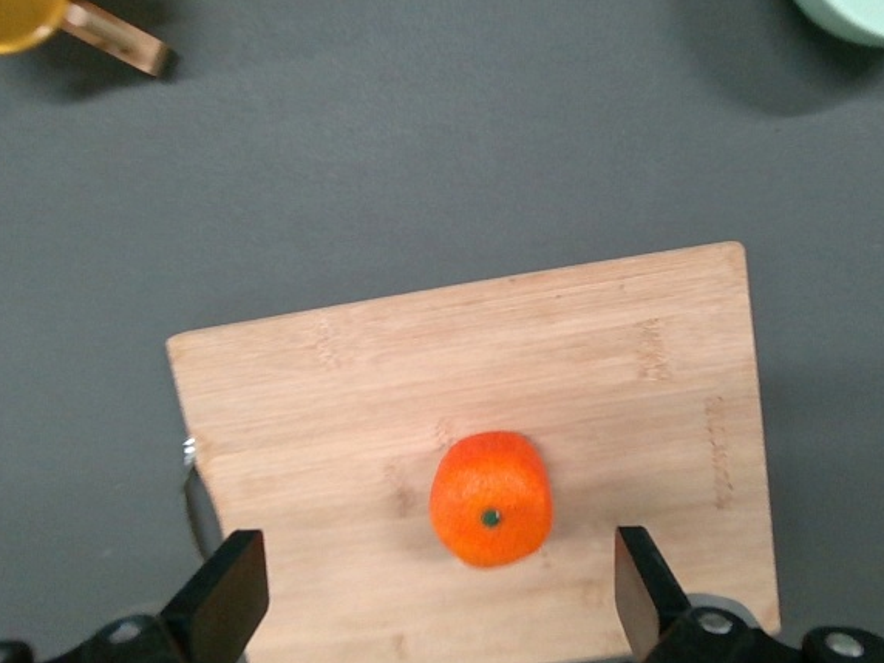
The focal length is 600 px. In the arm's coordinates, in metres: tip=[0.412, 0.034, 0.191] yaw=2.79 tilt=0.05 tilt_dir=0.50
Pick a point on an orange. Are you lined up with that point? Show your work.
Orange: pixel (492, 495)
Where the gripper would land: (474, 407)
Error right in the picture ≈ 0.010 m
Error up in the picture ≈ -0.030 m
Picture right, in the arm's axes = (cos(yaw), sin(yaw)) = (cos(2.79), sin(2.79)) = (-0.939, 0.344)
Picture up, in the arm's axes = (-sin(yaw), cos(yaw)) = (-0.344, -0.939)
Move = error right × picture right + error up × picture up = 0.010 × (-0.939, 0.344) + (-0.030) × (-0.344, -0.939) = (0.001, 0.032) m
Goal = tip + move = (0.412, 0.034) + (0.001, 0.032) = (0.413, 0.066) m
Length of the move = √(0.001² + 0.032²) = 0.032 m
Lined up (within 0.02 m)? 0.032 ≥ 0.02, so no
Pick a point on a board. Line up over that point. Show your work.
Board: pixel (326, 411)
Where the gripper would land: (474, 407)
Error right in the picture ≈ -0.086 m
Error up in the picture ≈ -0.001 m
Picture right, in the arm's axes = (cos(yaw), sin(yaw)) = (cos(2.79), sin(2.79)) = (-0.939, 0.344)
Picture up, in the arm's axes = (-sin(yaw), cos(yaw)) = (-0.344, -0.939)
Move = error right × picture right + error up × picture up = -0.086 × (-0.939, 0.344) + (-0.001) × (-0.344, -0.939) = (0.081, -0.029) m
Goal = tip + move = (0.412, 0.034) + (0.081, -0.029) = (0.493, 0.005) m
Length of the move = √(0.081² + (-0.029)²) = 0.086 m
Lined up to begin with (within 0.02 m)? 0.086 ≥ 0.02, so no
